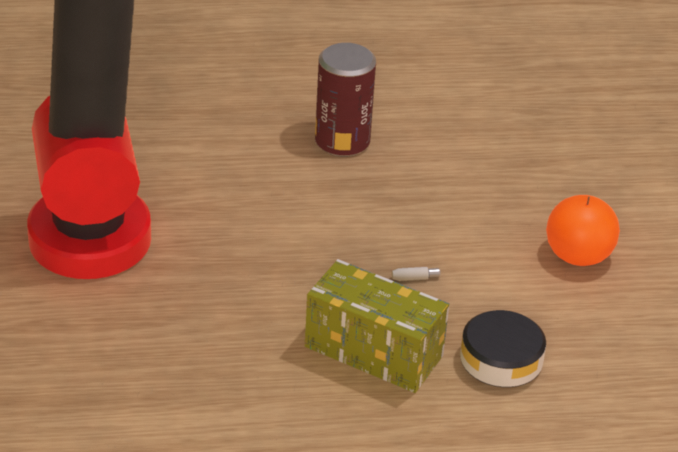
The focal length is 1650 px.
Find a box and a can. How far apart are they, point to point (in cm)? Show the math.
Box: at (376, 325), depth: about 162.5 cm
Can: at (503, 348), depth: about 165.8 cm
Gap in the image plane: about 13.1 cm
Depth gap = 165.8 - 162.5 = 3.3 cm
Total distance = sqrt(gap in the image plane^2 + depth gap^2) = sqrt(13.1^2 + 3.3^2) = 13.5 cm
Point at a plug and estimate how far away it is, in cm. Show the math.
Pixel: (415, 273)
Edges: (392, 275), (440, 272)
Span in the image = sqrt((440 - 392)^2 + (275 - 272)^2) = 48 px
True span: about 5.2 cm
Distance = focal length * true span / span in the image = 1650 * 5.2 / 48 = 178.8 cm
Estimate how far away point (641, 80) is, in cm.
210.0
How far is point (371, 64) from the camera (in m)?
1.89
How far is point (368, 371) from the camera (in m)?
1.67
